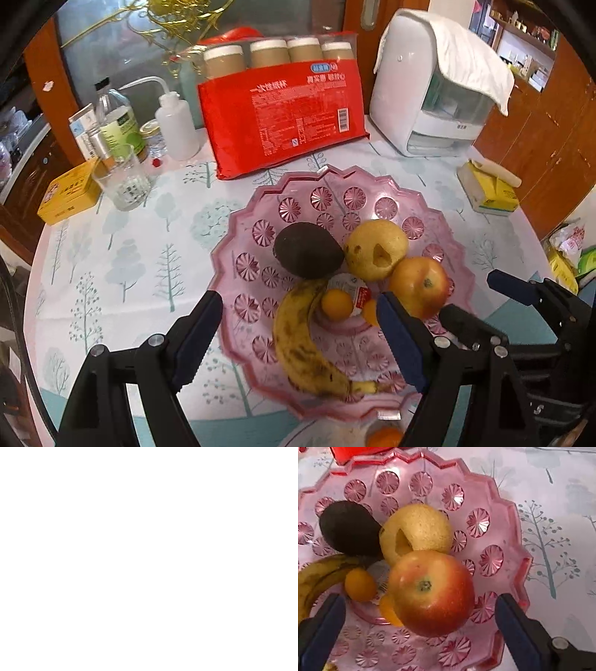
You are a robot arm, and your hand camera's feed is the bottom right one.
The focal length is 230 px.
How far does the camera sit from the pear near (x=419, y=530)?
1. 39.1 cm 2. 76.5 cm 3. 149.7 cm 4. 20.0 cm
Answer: 4. 20.0 cm
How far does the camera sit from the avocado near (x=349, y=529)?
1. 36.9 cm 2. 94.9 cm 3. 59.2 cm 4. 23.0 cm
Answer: 4. 23.0 cm
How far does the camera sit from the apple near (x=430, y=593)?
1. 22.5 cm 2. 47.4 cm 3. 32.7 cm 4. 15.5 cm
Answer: 4. 15.5 cm
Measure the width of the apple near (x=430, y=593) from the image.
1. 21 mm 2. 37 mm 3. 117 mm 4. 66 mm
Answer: 4. 66 mm
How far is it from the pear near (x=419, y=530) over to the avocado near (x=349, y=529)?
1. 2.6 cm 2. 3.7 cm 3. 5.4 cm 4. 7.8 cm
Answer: 4. 7.8 cm
